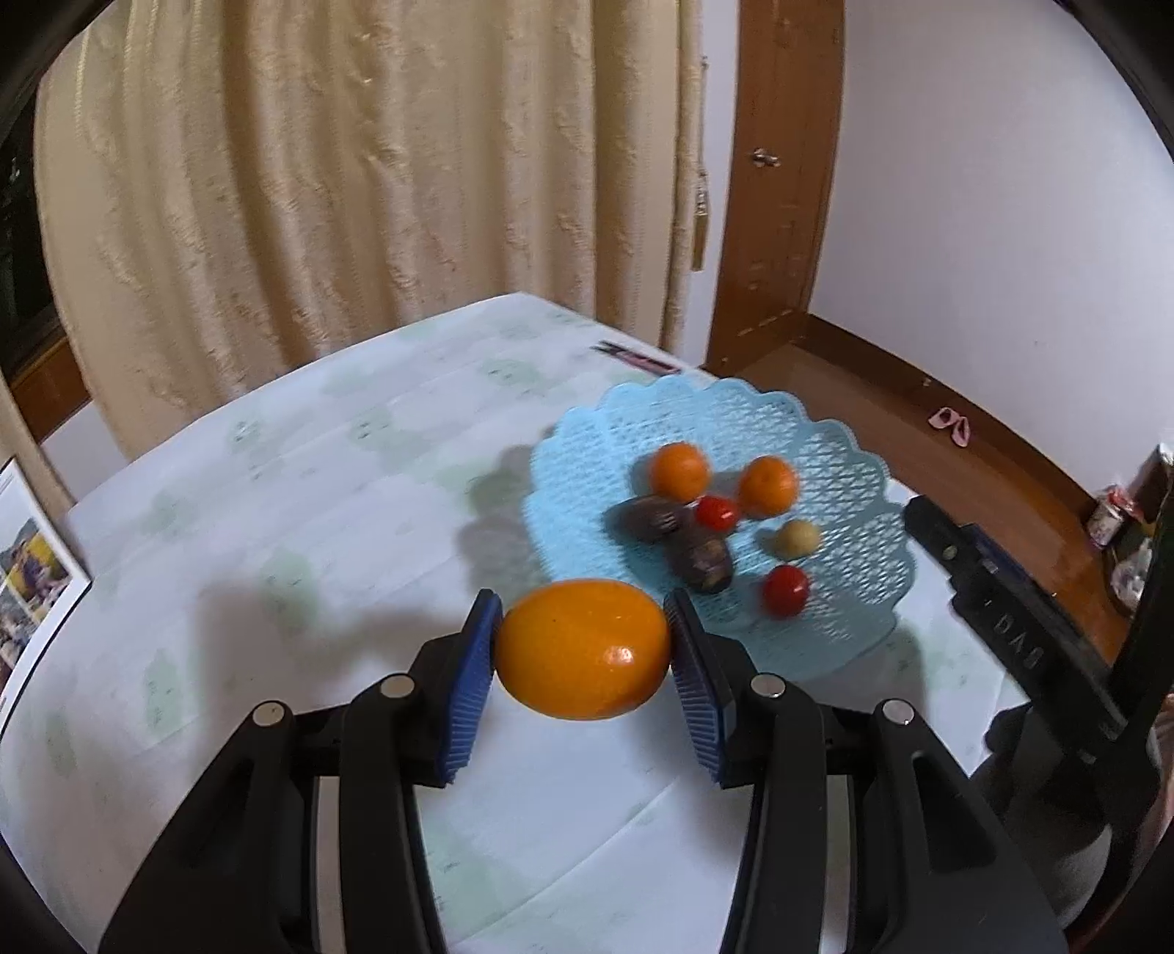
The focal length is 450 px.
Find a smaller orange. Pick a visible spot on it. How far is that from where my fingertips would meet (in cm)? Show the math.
Where the fingertips would meet: pixel (582, 601), depth ≈ 13.1 cm
Smaller orange: pixel (679, 472), depth ≈ 26.7 cm
Ahead = object depth − fingertip depth = 26.7 − 13.1 = 13.6 cm
Right of the fingertips ≈ 5.8 cm
Down from the fingertips ≈ -4.2 cm
Total distance = √(ahead² + right² + down²) = √(13.6² + 5.8² + (-4.2)²) = 15.4 cm
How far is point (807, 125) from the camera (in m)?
1.241
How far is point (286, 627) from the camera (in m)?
0.217
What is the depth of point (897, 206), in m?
1.454
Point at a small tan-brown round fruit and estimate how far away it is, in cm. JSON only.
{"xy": [797, 538], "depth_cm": 24.2}
